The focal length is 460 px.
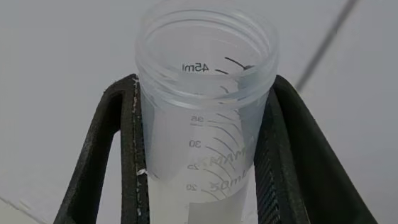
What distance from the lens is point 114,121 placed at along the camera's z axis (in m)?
0.160

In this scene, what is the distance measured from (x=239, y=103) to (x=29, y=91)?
310 mm

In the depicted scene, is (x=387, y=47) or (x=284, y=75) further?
(x=284, y=75)

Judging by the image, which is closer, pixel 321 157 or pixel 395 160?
pixel 321 157

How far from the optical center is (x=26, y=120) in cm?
42.3

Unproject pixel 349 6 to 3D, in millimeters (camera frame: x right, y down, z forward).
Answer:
(96, -68, 307)

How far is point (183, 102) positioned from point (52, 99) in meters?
0.289

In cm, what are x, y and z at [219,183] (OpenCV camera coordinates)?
(0.7, 2.5, 16.4)

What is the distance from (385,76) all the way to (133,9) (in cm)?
18.3

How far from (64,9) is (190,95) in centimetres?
25.5

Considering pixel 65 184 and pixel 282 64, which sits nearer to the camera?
pixel 282 64

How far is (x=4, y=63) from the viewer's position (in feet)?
1.315

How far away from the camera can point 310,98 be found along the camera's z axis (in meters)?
0.340

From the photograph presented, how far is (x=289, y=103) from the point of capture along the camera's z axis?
0.514ft

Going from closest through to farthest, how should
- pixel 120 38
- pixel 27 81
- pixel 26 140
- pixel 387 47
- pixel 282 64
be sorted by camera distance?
pixel 387 47 → pixel 282 64 → pixel 120 38 → pixel 27 81 → pixel 26 140

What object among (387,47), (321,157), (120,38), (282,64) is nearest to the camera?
(321,157)

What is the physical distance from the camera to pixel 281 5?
0.317 metres

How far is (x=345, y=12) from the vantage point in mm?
309

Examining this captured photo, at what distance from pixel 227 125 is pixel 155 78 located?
28 mm

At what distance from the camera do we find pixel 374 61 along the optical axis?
0.318 metres

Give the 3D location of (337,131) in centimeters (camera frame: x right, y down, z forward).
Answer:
(10.0, 1.4, 34.6)

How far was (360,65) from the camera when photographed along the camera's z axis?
1.054 ft

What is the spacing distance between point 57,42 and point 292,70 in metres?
0.191
